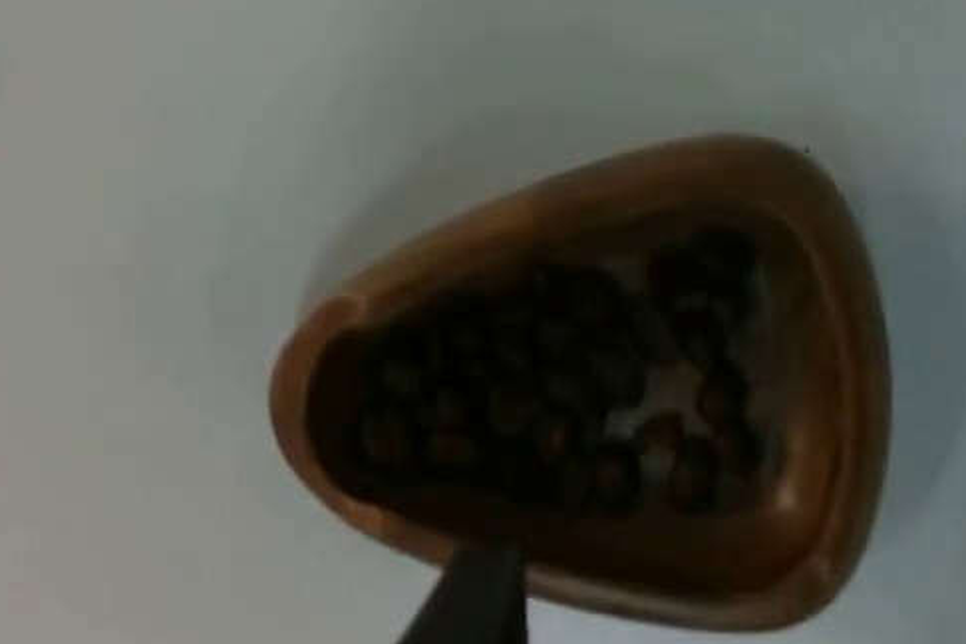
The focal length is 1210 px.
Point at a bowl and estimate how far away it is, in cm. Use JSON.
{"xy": [760, 563], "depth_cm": 18.3}
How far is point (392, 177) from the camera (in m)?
0.198
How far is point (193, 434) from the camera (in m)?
0.203
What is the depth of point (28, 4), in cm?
19.8
